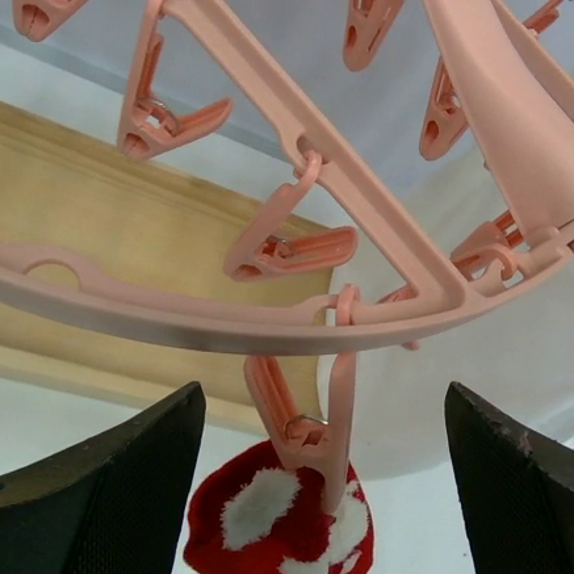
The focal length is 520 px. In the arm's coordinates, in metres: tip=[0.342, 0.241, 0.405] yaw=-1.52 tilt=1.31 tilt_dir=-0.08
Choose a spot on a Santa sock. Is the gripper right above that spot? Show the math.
Santa sock: at (287, 565)
Going straight down, the gripper lands at: (150, 491)
Gap right in the image ≈ -0.007 m, after correcting for the viewing angle (in raw pixels, the point is right of the landing spot)
Gap up in the image ≈ -0.047 m
Image right, in the arm's axes = (cos(yaw), sin(yaw)) = (cos(-1.52), sin(-1.52)) = (0.051, -0.999)
Image up, in the arm's axes = (-sin(yaw), cos(yaw)) = (0.999, 0.051)
Move = gap right × image right + gap up × image up = -0.007 × (0.051, -0.999) + (-0.047) × (0.999, 0.051) = (-0.047, 0.005) m
New position = tip + move = (0.342, 0.241) + (-0.047, 0.005) = (0.295, 0.246) m
Length of the move = √((-0.047)² + 0.005²) = 0.047 m
Lined up (within 0.02 m)? 0.047 ≥ 0.02, so no
